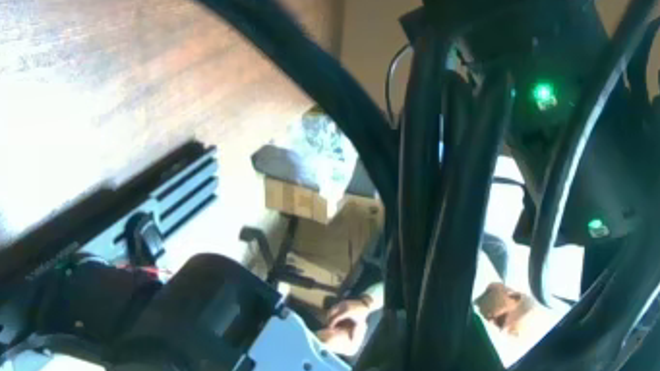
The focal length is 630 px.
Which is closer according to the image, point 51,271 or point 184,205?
point 51,271

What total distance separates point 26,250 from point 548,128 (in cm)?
38.4

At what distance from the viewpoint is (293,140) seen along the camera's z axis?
2.44m

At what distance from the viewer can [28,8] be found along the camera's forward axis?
1.374 ft

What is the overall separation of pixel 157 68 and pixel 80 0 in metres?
0.10

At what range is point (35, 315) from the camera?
45.6 centimetres

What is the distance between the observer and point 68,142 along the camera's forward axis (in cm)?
48.3

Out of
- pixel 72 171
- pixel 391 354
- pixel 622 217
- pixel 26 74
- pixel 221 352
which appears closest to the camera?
pixel 391 354

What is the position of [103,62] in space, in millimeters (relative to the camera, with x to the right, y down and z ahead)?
(-164, -92, 492)

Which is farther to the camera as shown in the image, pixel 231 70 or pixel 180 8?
pixel 231 70

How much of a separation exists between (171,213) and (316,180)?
2.02 m

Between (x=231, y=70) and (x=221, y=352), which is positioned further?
(x=231, y=70)

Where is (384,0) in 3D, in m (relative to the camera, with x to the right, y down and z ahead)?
(0.076, -0.258, 0.860)

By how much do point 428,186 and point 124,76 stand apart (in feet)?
1.52

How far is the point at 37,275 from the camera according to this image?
455 mm

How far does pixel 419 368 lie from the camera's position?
8.1cm

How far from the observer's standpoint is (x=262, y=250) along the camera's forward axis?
2950 mm

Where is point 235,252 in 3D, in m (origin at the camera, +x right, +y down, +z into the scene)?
(-0.373, 0.268, 2.737)

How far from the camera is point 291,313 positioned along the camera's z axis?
0.44 meters

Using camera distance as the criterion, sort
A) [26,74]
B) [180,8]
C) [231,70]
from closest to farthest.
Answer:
1. [26,74]
2. [180,8]
3. [231,70]

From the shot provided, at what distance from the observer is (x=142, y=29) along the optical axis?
0.52m

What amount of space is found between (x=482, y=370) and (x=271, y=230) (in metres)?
2.93

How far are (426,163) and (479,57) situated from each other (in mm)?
139
